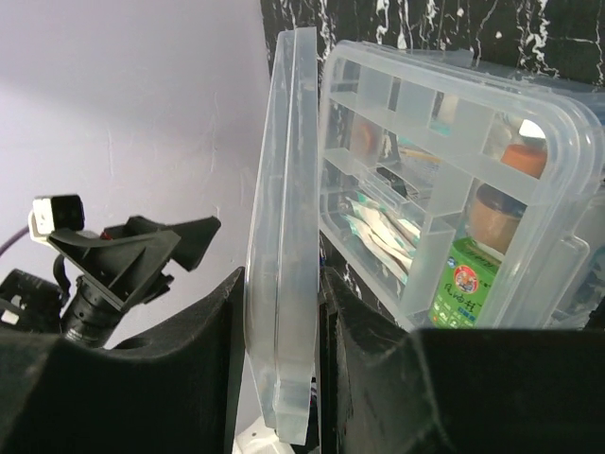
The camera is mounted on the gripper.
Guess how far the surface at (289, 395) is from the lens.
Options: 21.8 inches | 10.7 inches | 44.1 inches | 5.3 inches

5.3 inches

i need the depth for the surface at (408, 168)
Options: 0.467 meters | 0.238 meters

0.238 meters

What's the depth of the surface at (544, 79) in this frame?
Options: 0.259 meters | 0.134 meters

0.259 meters

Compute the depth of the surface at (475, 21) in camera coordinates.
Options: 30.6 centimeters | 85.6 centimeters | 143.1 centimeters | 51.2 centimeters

30.6 centimeters

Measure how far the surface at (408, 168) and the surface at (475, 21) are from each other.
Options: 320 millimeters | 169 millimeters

169 millimeters

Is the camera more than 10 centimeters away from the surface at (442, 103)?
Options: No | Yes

Yes

